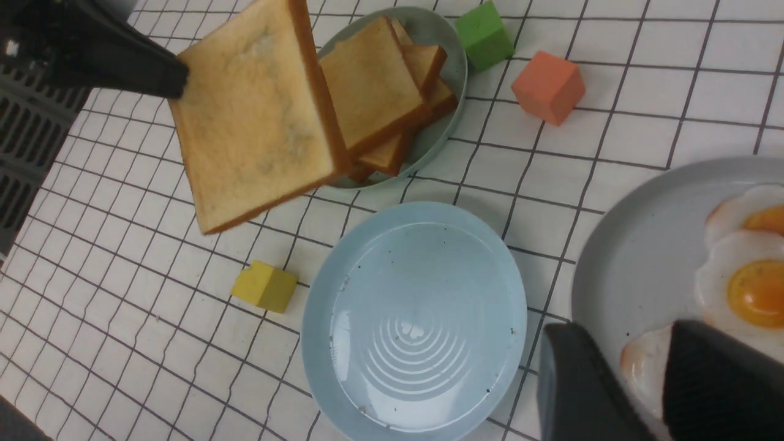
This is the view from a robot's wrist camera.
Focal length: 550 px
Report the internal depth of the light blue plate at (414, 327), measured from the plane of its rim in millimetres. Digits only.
14
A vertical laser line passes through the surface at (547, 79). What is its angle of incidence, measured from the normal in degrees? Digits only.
0
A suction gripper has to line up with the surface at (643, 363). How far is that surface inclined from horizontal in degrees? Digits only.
14
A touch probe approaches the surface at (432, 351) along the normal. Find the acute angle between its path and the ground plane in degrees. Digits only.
89
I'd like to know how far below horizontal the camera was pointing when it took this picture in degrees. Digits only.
54
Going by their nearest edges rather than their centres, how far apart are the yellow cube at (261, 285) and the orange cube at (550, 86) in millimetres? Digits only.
241
